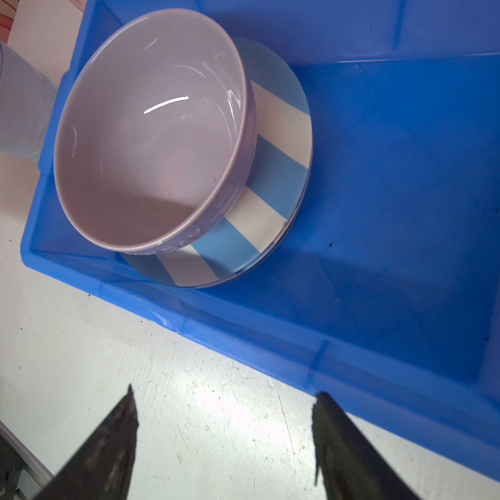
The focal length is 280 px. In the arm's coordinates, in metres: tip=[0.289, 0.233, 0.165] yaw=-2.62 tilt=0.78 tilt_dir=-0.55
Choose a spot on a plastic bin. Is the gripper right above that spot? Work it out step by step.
Plastic bin: at (442, 296)
Going straight down, the gripper lands at: (267, 373)
Gap right in the image: about 0.099 m
Gap up in the image: about 0.038 m
Image right, in the arm's axes = (cos(yaw), sin(yaw)) = (cos(-2.62), sin(-2.62)) = (-0.867, -0.498)
Image up, in the arm's axes = (-sin(yaw), cos(yaw)) = (0.498, -0.867)
Move = gap right * image right + gap up * image up = 0.099 * (-0.867, -0.498) + 0.038 * (0.498, -0.867) = (-0.067, -0.082) m
Goal = tip + move = (0.289, 0.233) + (-0.067, -0.082) = (0.222, 0.151) m
Distance to move = sqrt((-0.067)^2 + (-0.082)^2) = 0.106 m
Lined up (within 0.02 m)? 0.106 >= 0.02, so no
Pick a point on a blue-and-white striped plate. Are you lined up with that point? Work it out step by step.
Blue-and-white striped plate: at (253, 226)
Going straight down, the gripper lands at: (267, 373)
Gap right in the image: about -0.021 m
Gap up in the image: about 0.087 m
Image right, in the arm's axes = (cos(yaw), sin(yaw)) = (cos(-2.62), sin(-2.62)) = (-0.867, -0.498)
Image up, in the arm's axes = (-sin(yaw), cos(yaw)) = (0.498, -0.867)
Move = gap right * image right + gap up * image up = -0.021 * (-0.867, -0.498) + 0.087 * (0.498, -0.867) = (0.062, -0.065) m
Goal = tip + move = (0.289, 0.233) + (0.062, -0.065) = (0.351, 0.168) m
Distance to move = sqrt(0.062^2 + (-0.065)^2) = 0.090 m
Lined up (within 0.02 m)? 0.090 >= 0.02, so no
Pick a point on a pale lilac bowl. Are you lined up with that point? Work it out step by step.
Pale lilac bowl: at (156, 138)
Going straight down, the gripper lands at: (267, 373)
Gap right in the image: about -0.105 m
Gap up in the image: about 0.170 m
Image right, in the arm's axes = (cos(yaw), sin(yaw)) = (cos(-2.62), sin(-2.62)) = (-0.867, -0.498)
Image up, in the arm's axes = (-sin(yaw), cos(yaw)) = (0.498, -0.867)
Move = gap right * image right + gap up * image up = -0.105 * (-0.867, -0.498) + 0.170 * (0.498, -0.867) = (0.176, -0.095) m
Goal = tip + move = (0.289, 0.233) + (0.176, -0.095) = (0.465, 0.138) m
Distance to move = sqrt(0.176^2 + (-0.095)^2) = 0.200 m
Lined up (within 0.02 m)? 0.200 >= 0.02, so no
